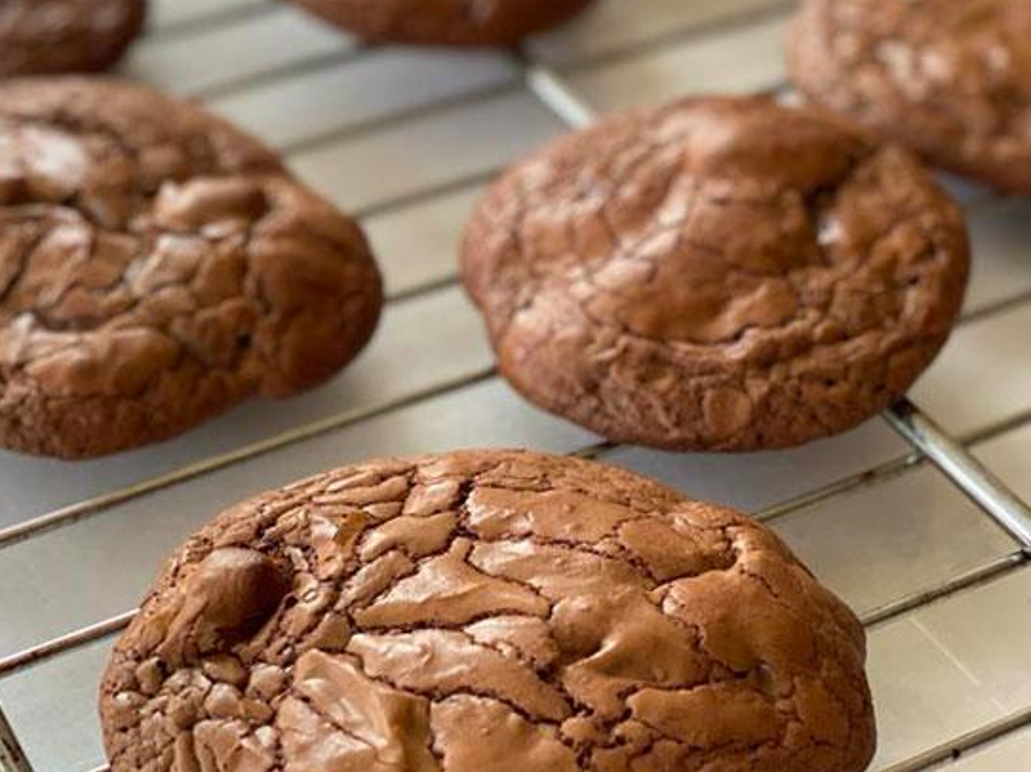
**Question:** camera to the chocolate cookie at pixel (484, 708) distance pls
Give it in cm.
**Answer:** I'd estimate 34.9 centimetres.

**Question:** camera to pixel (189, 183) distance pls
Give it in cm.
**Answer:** I'd estimate 43.3 centimetres.

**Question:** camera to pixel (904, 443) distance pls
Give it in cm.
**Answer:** I'd estimate 42.6 centimetres.

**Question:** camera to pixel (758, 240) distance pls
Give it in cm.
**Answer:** I'd estimate 41.8 centimetres.

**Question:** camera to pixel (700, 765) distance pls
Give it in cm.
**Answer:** I'd estimate 34.9 centimetres.

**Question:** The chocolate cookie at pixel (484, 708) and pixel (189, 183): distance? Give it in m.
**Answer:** They're about 0.117 metres apart.

